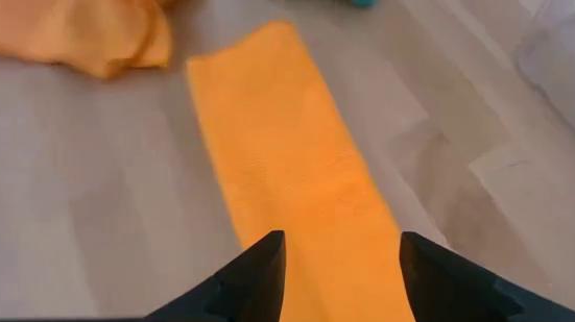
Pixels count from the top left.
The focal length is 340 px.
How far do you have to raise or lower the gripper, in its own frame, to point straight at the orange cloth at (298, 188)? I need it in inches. 1.2 in down
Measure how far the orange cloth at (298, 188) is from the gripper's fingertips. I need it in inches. 5.5 in
